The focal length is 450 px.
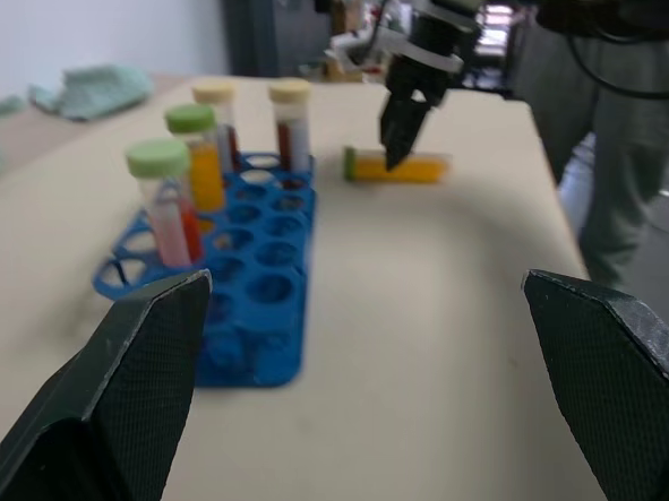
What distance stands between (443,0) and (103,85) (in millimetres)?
539

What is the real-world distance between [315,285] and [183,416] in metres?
0.245

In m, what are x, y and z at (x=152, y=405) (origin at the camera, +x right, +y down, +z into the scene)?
(-0.029, 0.025, 0.070)

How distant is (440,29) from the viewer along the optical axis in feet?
1.234

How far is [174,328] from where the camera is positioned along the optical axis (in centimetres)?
8.1

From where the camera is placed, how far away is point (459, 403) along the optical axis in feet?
0.794

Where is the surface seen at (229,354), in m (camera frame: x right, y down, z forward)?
(-0.062, 0.062, 0.262)

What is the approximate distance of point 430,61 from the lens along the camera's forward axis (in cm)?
38.9

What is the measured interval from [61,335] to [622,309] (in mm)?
312

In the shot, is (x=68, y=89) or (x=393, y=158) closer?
(x=393, y=158)

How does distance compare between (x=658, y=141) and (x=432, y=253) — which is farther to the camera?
(x=658, y=141)

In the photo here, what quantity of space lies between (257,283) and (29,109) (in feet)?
2.213

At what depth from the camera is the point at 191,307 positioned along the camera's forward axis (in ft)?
0.298

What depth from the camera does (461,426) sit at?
0.230m

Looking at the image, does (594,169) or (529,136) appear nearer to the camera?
(529,136)

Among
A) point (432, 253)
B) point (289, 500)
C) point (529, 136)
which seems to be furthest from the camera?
point (529, 136)

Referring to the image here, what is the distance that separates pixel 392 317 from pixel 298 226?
93 millimetres

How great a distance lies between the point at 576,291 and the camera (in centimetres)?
8.3

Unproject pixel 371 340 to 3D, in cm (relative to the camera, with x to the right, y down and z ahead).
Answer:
(2.3, 5.7, 28.1)

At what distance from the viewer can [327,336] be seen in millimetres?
285

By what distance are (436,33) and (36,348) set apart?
384 mm

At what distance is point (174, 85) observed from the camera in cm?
81.4

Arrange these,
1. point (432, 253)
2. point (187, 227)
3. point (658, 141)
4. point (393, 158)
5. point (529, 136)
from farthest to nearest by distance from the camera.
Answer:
1. point (658, 141)
2. point (529, 136)
3. point (393, 158)
4. point (432, 253)
5. point (187, 227)
